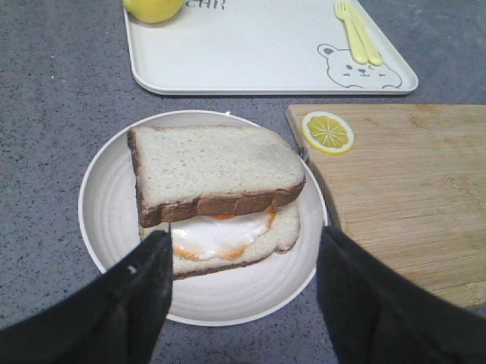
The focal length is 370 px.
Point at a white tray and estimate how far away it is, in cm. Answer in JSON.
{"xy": [222, 47], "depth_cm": 47.4}
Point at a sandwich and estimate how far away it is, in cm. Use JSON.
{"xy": [225, 183], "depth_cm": 28.3}
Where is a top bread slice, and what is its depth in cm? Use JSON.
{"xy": [196, 170], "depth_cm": 28.7}
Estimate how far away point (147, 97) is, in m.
0.391
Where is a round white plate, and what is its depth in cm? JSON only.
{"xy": [240, 295], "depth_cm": 27.9}
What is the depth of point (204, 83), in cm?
42.3
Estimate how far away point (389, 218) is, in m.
0.344
